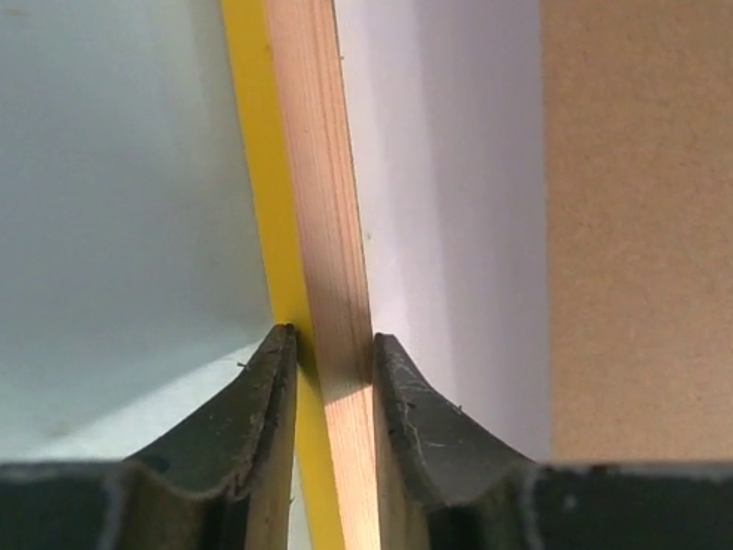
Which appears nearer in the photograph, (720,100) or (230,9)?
(230,9)

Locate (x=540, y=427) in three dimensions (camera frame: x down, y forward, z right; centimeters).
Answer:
(4.9, 20.8, 5.6)

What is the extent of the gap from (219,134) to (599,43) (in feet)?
0.338

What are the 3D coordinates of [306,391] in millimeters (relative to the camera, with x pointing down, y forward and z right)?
(26, 145, -14)

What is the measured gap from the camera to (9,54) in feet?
0.354

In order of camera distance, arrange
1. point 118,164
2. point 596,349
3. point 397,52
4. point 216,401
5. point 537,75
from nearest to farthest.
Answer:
point 216,401
point 118,164
point 397,52
point 537,75
point 596,349

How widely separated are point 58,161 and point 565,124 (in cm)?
12.8

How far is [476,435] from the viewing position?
8.6cm

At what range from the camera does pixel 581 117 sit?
0.174m

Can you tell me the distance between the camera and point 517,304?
19.2 centimetres

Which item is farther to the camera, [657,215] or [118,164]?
[657,215]

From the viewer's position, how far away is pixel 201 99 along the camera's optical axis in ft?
0.420

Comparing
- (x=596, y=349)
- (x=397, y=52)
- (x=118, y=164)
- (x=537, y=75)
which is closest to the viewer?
(x=118, y=164)

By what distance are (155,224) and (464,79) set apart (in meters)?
0.086

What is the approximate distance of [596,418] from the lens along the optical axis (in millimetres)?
202

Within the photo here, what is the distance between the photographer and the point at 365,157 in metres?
0.153

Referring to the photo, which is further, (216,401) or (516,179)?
(516,179)

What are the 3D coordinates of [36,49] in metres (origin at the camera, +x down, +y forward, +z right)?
(-0.040, 0.110, -0.058)

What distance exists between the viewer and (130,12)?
0.385 feet

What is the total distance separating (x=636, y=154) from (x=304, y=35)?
10.1 cm

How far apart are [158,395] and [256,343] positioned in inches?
0.96

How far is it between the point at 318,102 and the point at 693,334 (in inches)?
5.32

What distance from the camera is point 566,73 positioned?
0.563 feet
